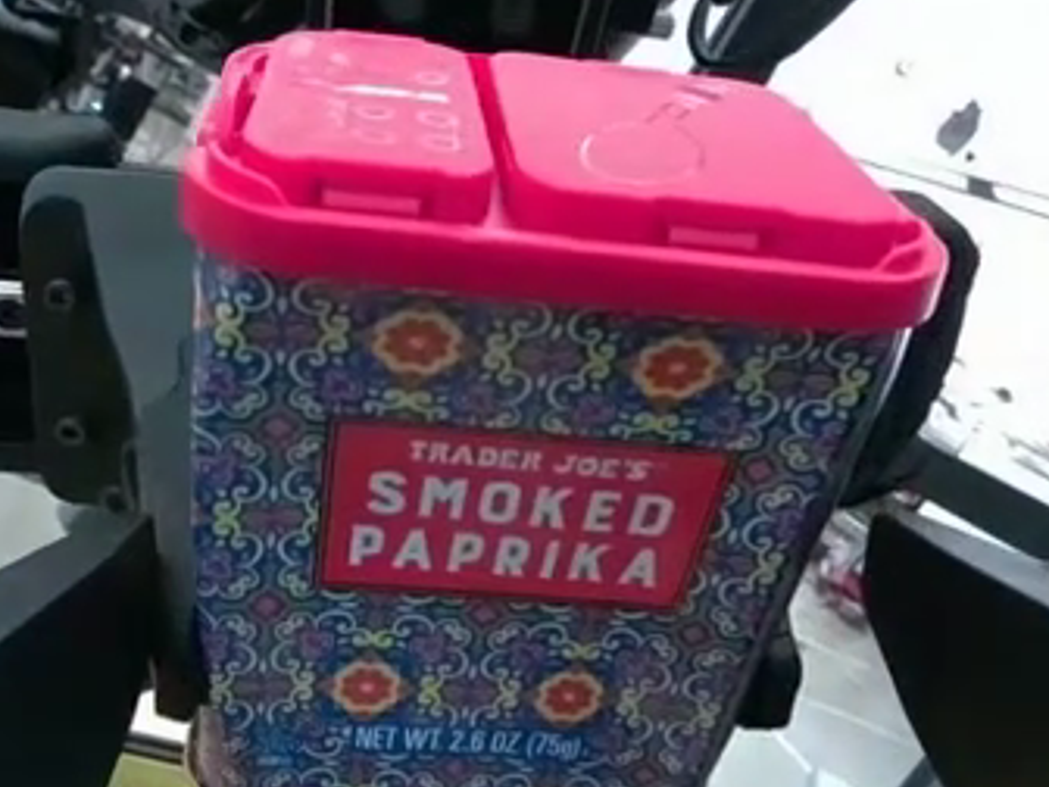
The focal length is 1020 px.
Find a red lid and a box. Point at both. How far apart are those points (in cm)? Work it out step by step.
Red lid: at (404, 163), depth ≈ 6.9 cm
Box: at (563, 298), depth ≈ 7.3 cm
Gap in the image plane ≈ 1.4 cm
Depth gap = 7.3 − 6.9 = 0.4 cm
Distance = √(gap in the image plane² + depth gap²) = √(1.4² + 0.4²) = 1.5 cm
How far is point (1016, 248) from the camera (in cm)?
389.8
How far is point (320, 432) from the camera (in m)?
0.081
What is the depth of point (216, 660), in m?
0.095
